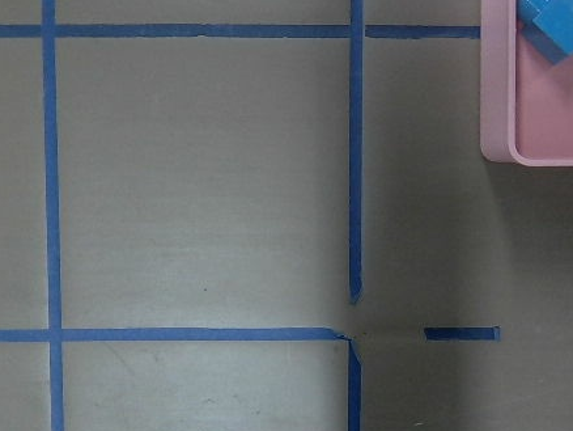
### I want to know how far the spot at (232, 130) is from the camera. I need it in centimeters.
48.7cm.

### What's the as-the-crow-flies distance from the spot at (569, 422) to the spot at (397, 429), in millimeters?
141mm.

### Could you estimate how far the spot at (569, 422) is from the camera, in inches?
18.8in.

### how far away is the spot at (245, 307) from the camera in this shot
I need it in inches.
19.3in.

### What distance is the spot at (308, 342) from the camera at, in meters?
0.488m.

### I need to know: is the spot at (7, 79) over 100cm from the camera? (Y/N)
N.

